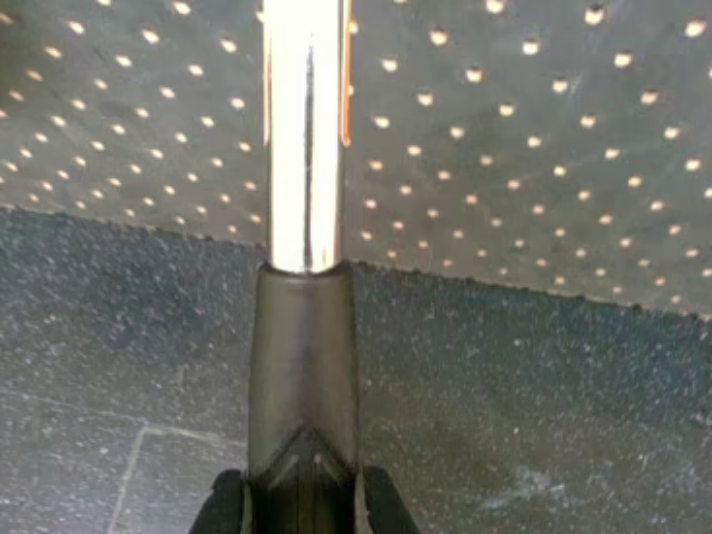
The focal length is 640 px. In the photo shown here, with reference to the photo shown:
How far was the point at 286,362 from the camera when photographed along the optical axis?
0.287 ft

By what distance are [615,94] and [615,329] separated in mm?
142

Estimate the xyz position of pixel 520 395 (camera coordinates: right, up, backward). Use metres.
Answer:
(0.074, -0.059, -0.296)

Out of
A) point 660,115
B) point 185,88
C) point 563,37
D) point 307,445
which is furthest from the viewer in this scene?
point 185,88

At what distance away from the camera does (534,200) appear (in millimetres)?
255

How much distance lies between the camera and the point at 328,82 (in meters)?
0.080

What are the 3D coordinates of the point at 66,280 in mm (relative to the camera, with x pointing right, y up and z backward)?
(-147, -7, -310)

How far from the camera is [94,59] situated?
0.221m

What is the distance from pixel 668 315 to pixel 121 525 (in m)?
0.269

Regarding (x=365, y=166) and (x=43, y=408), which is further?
(x=43, y=408)

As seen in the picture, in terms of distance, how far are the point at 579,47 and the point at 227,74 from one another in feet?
0.366

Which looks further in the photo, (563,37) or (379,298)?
(379,298)

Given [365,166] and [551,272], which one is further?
[551,272]

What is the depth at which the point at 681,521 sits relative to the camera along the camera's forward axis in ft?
0.910

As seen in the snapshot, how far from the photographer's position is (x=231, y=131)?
0.800 ft

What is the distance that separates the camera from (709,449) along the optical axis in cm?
29.0

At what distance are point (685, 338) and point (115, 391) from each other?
0.268 m

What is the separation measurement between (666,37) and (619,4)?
0.059ft

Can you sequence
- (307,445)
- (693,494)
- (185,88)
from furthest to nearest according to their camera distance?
(693,494)
(185,88)
(307,445)

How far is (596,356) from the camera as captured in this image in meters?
0.304

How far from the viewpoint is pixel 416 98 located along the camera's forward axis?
0.216 meters

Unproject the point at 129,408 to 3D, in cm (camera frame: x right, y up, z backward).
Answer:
(-10.6, -6.6, -28.6)

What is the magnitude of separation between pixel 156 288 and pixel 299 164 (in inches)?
9.72
